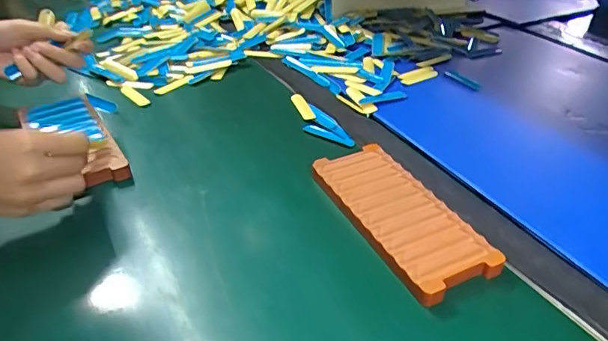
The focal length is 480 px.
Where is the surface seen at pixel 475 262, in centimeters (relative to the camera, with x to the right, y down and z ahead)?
(12.6, 6.8, 35.2)

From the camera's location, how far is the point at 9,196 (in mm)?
363

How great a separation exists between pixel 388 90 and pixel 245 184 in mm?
250

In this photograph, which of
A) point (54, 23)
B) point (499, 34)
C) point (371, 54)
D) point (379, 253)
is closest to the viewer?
point (379, 253)

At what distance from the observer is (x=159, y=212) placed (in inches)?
16.44

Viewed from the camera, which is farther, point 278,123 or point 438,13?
point 438,13

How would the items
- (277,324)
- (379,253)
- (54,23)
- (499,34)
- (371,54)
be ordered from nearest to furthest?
(277,324) → (379,253) → (54,23) → (371,54) → (499,34)

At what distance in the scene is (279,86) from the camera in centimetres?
62.4

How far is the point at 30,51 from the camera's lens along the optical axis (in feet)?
1.750

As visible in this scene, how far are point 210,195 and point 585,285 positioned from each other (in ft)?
0.998

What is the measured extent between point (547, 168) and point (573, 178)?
1.34 inches

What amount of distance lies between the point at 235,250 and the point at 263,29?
497 mm

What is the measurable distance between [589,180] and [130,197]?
1.799 ft

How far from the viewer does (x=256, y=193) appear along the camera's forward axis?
43.7 cm

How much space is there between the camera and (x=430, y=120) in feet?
1.937

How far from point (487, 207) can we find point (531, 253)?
55mm

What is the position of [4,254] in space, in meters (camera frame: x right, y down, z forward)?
(-0.246, 0.069, 0.394)

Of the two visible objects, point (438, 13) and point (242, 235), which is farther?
point (438, 13)

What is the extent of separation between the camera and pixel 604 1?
94.5 centimetres

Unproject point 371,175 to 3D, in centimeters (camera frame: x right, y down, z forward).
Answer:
(6.1, 0.4, 43.1)

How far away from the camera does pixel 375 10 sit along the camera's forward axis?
2.716 feet

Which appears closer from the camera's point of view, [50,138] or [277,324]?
[277,324]

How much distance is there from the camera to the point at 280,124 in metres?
0.550
